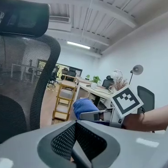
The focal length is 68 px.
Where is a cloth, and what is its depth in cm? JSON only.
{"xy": [85, 106], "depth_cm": 23.9}
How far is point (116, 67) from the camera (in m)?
2.19
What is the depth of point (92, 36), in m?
2.68
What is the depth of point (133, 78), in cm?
137.1
